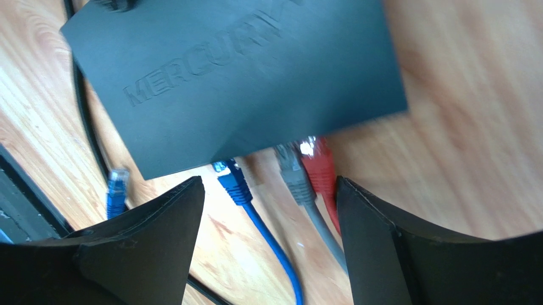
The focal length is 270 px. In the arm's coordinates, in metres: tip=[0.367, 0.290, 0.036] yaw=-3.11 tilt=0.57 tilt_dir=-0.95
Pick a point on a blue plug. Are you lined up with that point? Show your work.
Blue plug: pixel (234, 184)
Where the gripper would land: (277, 168)
Error right in the picture ≈ -0.021 m
Error up in the picture ≈ -0.006 m
Picture right, in the arm's axes = (cos(yaw), sin(yaw)) = (cos(-3.11), sin(-3.11)) = (-1.000, -0.032)
Picture up, in the arm's axes = (-sin(yaw), cos(yaw)) = (0.032, -1.000)
Move = error right * picture right + error up * picture up = -0.021 * (-1.000, -0.032) + (-0.006) * (0.032, -1.000) = (0.021, 0.007) m
New position = tip + move = (0.367, 0.290) + (0.021, 0.007) = (0.388, 0.297) m
Distance to move = sqrt(0.021^2 + 0.007^2) = 0.022 m
Lined up (within 0.02 m)? 0.022 >= 0.02, so no
